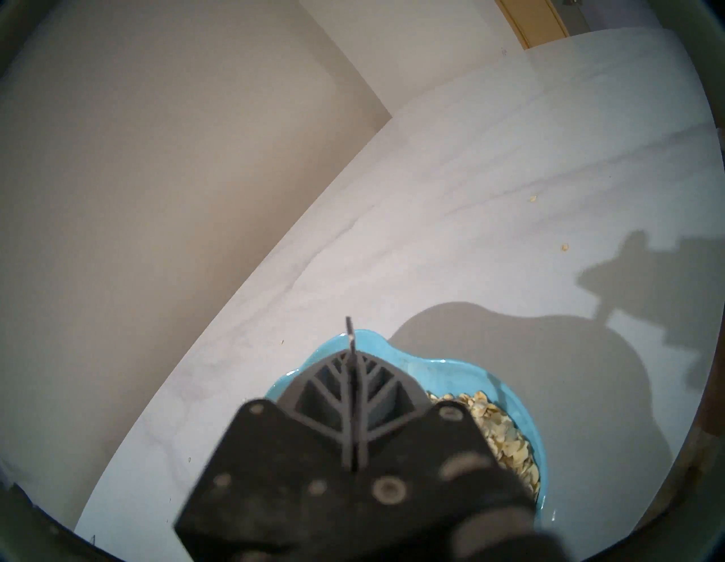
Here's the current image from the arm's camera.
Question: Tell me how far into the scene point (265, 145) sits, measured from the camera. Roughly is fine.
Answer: around 88cm

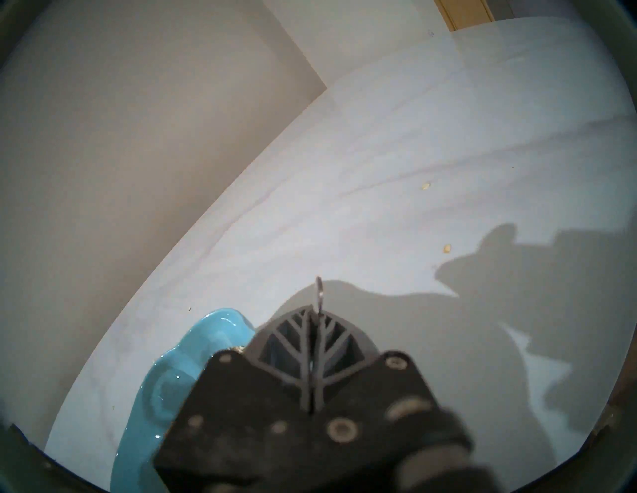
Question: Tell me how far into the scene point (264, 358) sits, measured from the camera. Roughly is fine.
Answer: around 8cm

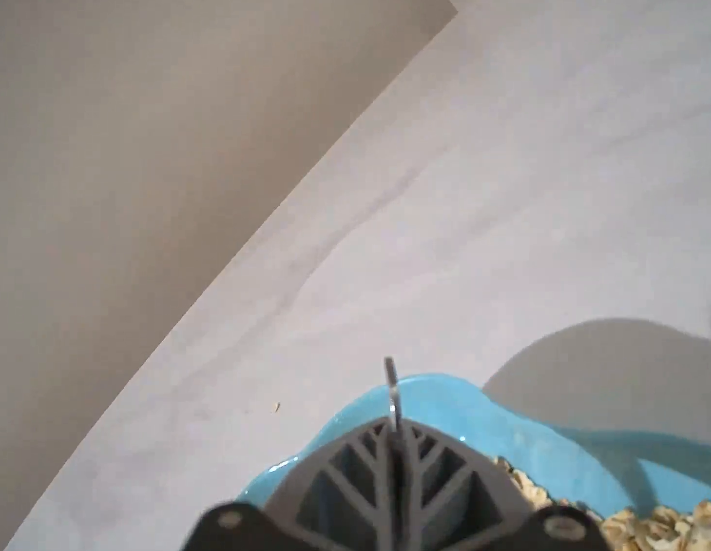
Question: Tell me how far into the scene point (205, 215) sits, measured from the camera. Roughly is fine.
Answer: around 89cm

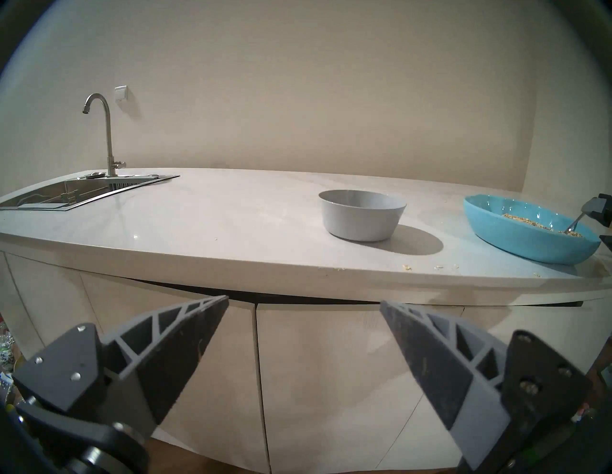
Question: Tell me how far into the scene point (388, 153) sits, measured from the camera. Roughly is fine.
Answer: around 110cm

